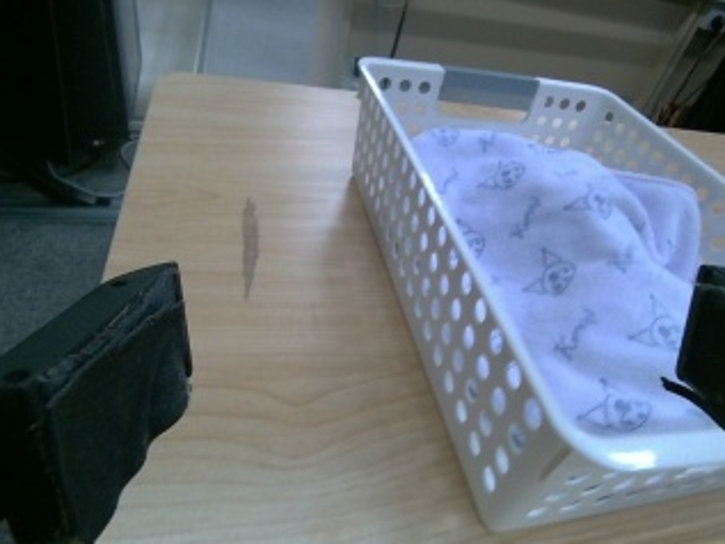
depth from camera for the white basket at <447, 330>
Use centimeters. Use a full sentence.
The white basket at <447, 330> is at a depth of 22.0 centimeters.

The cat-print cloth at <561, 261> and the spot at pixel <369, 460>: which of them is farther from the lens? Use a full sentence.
Between the spot at pixel <369, 460> and the cat-print cloth at <561, 261>, the one that lies farther from the camera is the cat-print cloth at <561, 261>.

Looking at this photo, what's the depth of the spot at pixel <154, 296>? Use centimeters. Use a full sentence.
In camera coordinates, the spot at pixel <154, 296> has a depth of 7.7 centimeters.

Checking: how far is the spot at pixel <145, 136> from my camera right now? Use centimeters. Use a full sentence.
From the viewpoint of this photo, the spot at pixel <145, 136> is 36.0 centimeters away.

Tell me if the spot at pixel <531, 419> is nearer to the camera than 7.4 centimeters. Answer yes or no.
no

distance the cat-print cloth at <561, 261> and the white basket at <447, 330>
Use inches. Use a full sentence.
The real-world distance between the cat-print cloth at <561, 261> and the white basket at <447, 330> is approximately 3.3 inches.

